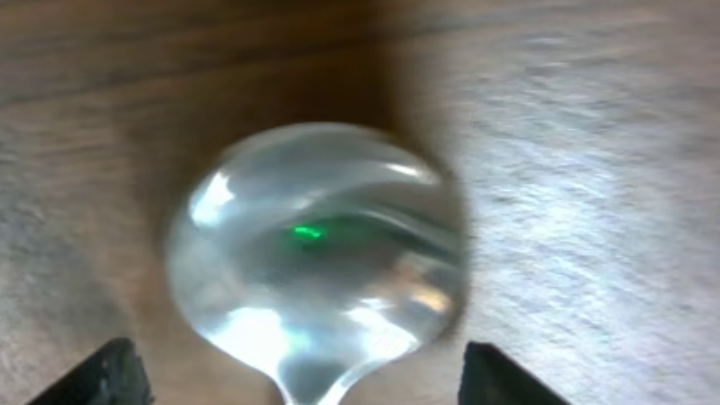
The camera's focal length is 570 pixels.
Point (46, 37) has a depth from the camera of 65 mm.
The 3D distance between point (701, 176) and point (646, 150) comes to 11 mm.
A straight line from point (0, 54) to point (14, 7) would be 7 mm long.
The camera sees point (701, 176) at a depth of 87 mm.
